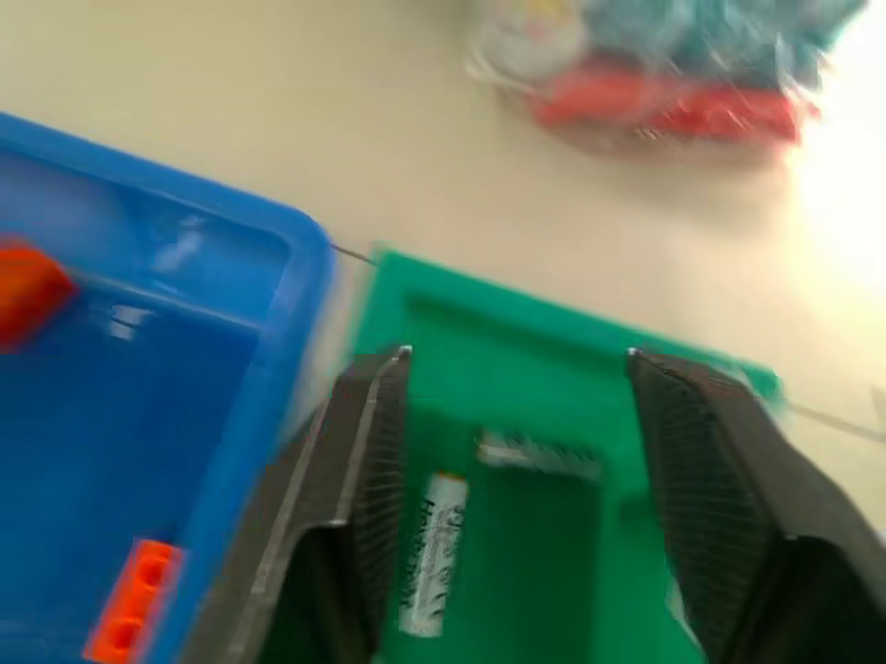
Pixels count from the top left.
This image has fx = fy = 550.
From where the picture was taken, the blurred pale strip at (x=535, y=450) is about 8 in away.
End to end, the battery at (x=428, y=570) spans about 2 in.
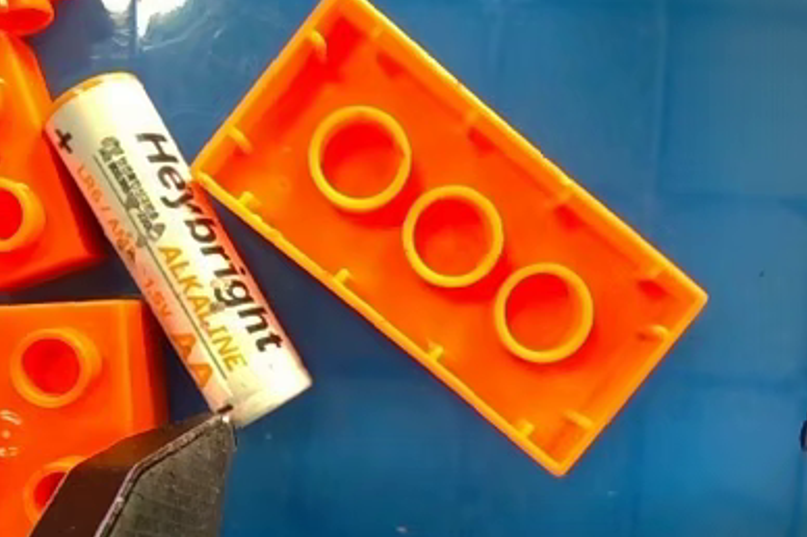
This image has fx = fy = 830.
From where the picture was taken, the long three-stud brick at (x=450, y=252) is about 5 in away.
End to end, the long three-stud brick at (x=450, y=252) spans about 3 in.
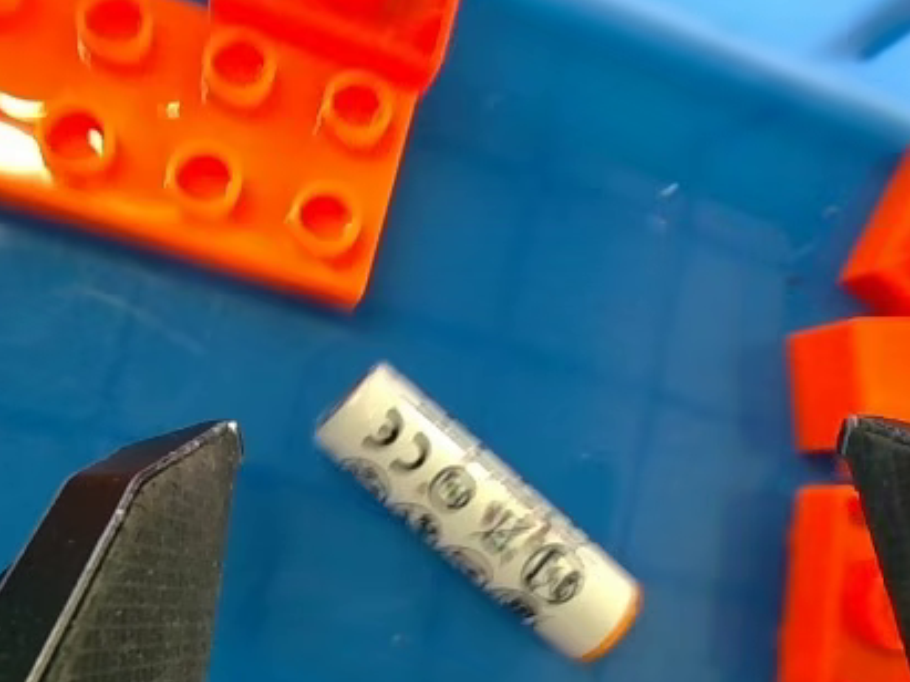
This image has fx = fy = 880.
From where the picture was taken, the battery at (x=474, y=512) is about 5 in away.
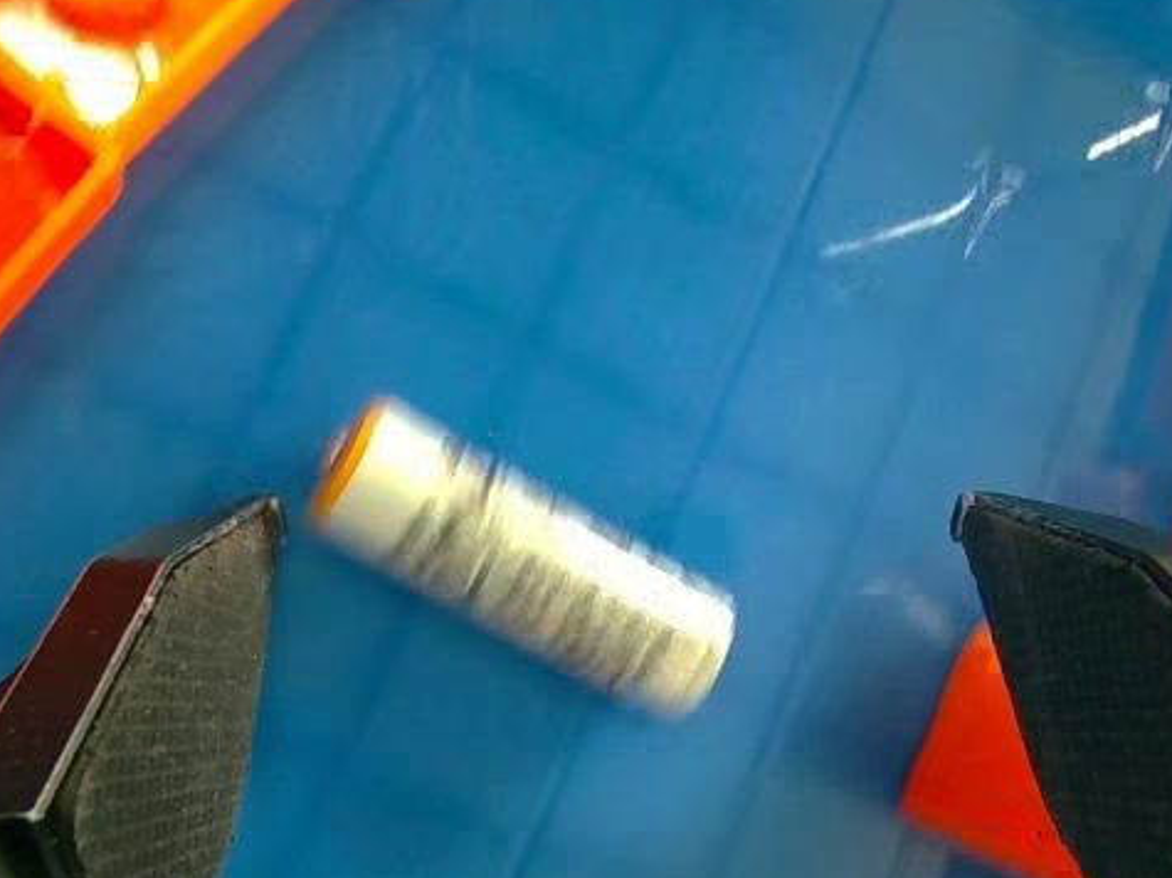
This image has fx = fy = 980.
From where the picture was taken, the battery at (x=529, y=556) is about 4 in away.
